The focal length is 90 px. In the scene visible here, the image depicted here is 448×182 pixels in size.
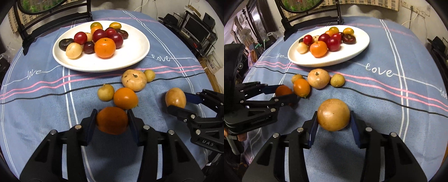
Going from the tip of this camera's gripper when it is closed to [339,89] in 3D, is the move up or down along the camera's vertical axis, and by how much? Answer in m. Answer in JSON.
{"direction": "up", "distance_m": 0.041}

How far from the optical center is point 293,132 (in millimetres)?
68

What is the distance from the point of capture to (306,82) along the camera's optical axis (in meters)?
0.163

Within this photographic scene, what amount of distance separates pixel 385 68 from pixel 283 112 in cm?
25.0

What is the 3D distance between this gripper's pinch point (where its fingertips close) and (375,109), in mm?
68

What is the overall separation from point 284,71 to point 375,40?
30.9 cm

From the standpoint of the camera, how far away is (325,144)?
12.1 centimetres

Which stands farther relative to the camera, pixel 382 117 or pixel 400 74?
pixel 400 74

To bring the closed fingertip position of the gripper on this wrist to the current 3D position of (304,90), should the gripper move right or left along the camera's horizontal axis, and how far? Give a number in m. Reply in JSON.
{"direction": "left", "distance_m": 0.058}

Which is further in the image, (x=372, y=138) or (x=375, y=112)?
(x=375, y=112)

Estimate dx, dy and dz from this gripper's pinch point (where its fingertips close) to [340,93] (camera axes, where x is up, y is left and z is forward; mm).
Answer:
(33, -10, 32)

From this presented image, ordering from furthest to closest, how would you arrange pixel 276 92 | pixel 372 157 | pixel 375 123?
pixel 276 92 > pixel 375 123 > pixel 372 157

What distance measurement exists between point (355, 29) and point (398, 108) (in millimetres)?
286

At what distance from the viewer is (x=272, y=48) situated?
368mm

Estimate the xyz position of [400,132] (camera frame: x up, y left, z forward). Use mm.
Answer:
(-71, -113, 103)

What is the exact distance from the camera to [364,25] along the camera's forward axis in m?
0.293

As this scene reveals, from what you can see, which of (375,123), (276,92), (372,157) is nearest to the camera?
(372,157)

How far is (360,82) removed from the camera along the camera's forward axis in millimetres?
164

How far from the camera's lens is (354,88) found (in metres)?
0.161

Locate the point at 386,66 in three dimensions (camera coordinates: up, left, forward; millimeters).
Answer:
(60, -121, 172)

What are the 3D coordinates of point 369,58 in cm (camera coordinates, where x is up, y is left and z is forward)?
(8.3, -8.6, 19.3)

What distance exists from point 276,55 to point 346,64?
33.1 cm

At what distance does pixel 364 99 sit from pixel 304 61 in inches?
7.28

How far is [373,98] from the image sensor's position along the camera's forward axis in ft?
0.469

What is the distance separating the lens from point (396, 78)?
0.151 metres

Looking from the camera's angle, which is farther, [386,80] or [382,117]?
[386,80]

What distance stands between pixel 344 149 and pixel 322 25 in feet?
1.774
